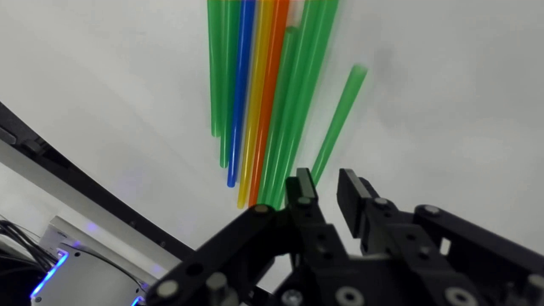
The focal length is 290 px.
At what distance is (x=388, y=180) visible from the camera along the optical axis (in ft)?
0.69

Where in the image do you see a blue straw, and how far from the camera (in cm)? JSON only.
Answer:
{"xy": [242, 93], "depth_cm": 19.5}

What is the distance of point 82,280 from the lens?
1.545 feet

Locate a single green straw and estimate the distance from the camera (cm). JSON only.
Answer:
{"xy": [340, 123], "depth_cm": 18.8}

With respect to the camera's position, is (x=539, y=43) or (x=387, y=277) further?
(x=539, y=43)

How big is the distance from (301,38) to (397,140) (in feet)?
0.29

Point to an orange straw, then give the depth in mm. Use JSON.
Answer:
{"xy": [268, 102], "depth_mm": 192}

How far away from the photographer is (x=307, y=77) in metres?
0.17

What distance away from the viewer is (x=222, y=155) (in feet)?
0.82

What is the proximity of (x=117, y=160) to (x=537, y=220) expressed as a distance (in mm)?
374

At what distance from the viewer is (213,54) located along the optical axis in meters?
0.18

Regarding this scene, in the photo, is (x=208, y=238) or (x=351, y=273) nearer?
(x=351, y=273)

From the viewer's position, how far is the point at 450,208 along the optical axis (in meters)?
0.21

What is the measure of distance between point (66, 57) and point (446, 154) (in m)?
0.29

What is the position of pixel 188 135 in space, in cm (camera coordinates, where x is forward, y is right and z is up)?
(25.3, -6.9, 1.5)

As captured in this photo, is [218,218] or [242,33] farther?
[218,218]

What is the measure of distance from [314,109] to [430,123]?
6.8 cm

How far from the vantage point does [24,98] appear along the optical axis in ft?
1.00

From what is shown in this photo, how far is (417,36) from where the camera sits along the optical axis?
5.50 inches

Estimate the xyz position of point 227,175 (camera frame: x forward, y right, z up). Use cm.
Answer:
(27.6, -3.8, -2.2)
